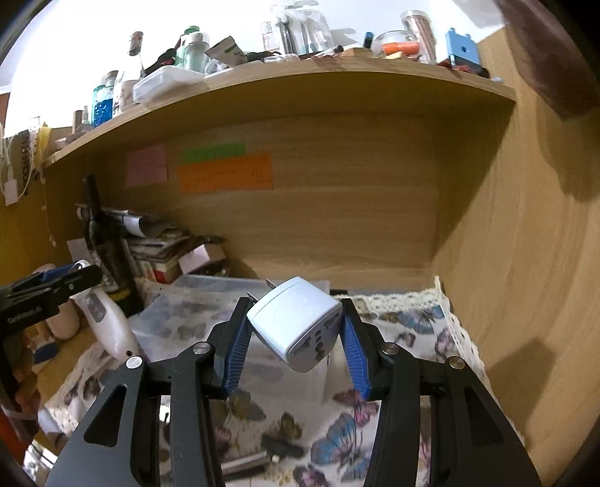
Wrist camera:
Input: How far do you reckon the spot at pixel 222,272 is from the spot at pixel 246,305?
A. 34.6 cm
B. 11.6 cm
C. 59.8 cm
D. 20.1 cm
Output: A. 34.6 cm
Input: The spot at pixel 246,305 or the spot at pixel 390,145: which one is farther away from the camera?
A. the spot at pixel 246,305
B. the spot at pixel 390,145
Output: B. the spot at pixel 390,145
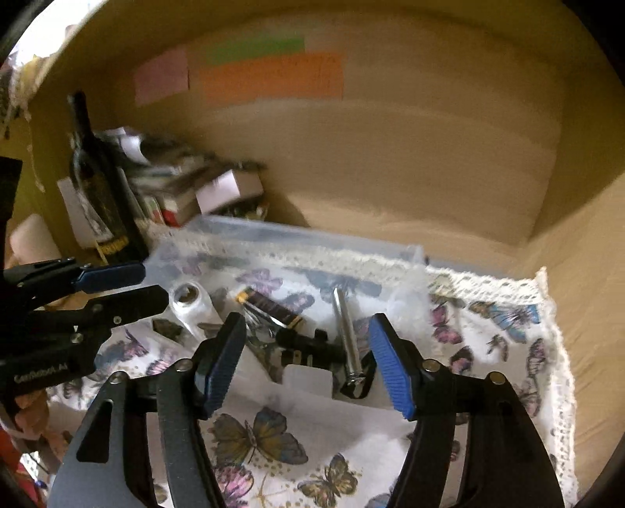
Input: How far do you reckon the spot at pixel 138,282 is from the spot at pixel 186,104?
A. 43.6 cm
B. 30.5 cm
Output: B. 30.5 cm
Input: The spot at pixel 133,210 or the spot at pixel 138,282: which one is farther away from the camera?
A. the spot at pixel 138,282
B. the spot at pixel 133,210
Output: B. the spot at pixel 133,210
